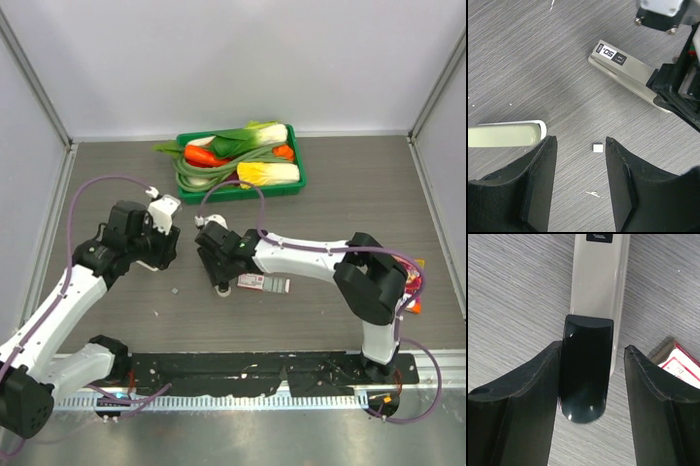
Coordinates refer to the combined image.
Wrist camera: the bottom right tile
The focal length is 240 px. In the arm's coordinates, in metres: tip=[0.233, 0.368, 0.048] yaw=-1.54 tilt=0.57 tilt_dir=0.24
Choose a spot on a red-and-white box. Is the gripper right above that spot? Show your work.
Red-and-white box: pixel (688, 370)
Spot straight below the gripper: (592, 348)
Offset right in the image ≈ 0.065 m
Offset up in the image ≈ -0.024 m
Image right, in the arm's axes = (cos(yaw), sin(yaw)) = (cos(-1.54), sin(-1.54)) = (0.031, -1.000)
Image up, in the arm's axes = (-sin(yaw), cos(yaw)) = (1.000, 0.031)
Move = offset right × image right + offset up × image up = 0.065 × (0.031, -1.000) + (-0.024) × (1.000, 0.031) = (-0.022, -0.066) m
Target = tip + move = (0.233, 0.368) + (-0.022, -0.066) = (0.211, 0.302) m
Distance to move = √((-0.022)² + (-0.066)²) = 0.070 m
Lined up (within 0.02 m)? 0.070 ≥ 0.02, so no
